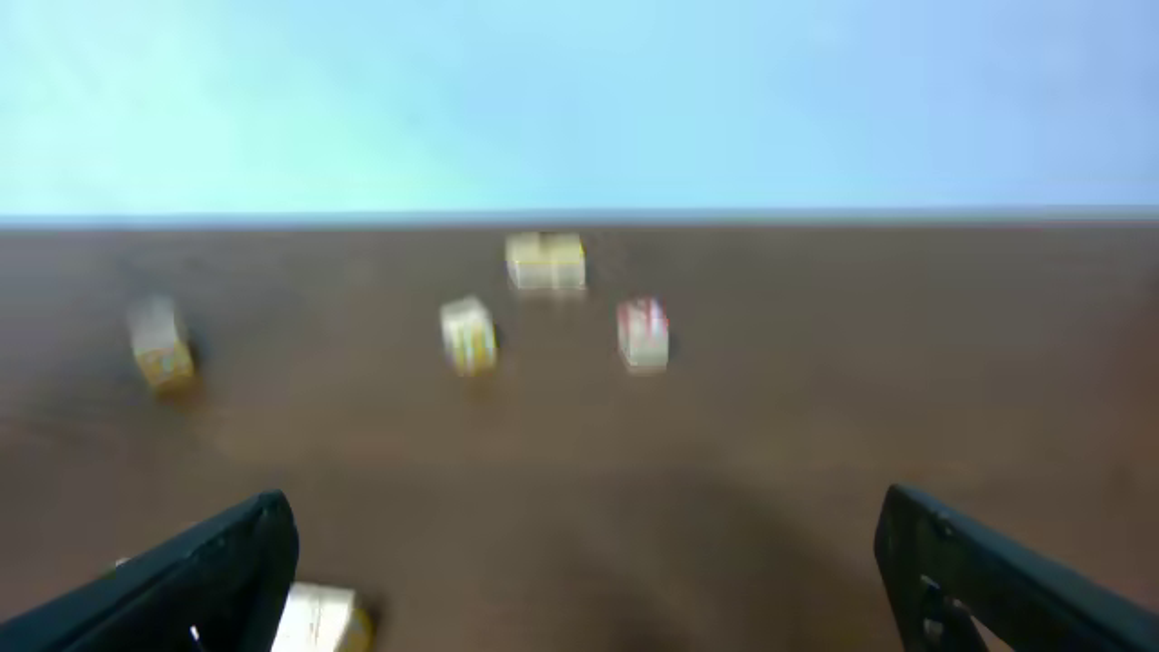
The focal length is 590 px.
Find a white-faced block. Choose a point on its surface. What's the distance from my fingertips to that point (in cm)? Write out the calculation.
Where the fingertips would meet: pixel (573, 539), depth ≈ 9.5 cm
White-faced block: pixel (468, 328), depth ≈ 41.6 cm
Ahead = object depth − fingertip depth = 41.6 − 9.5 = 32.1 cm
Right of the fingertips ≈ -7.5 cm
Down from the fingertips ≈ -3.1 cm
Straight-line distance = √(ahead² + right² + down²) = √(32.1² + (-7.5)² + (-3.1)²) = 33.1 cm
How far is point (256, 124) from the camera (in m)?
0.599
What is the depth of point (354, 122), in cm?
58.6
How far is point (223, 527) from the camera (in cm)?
8.0
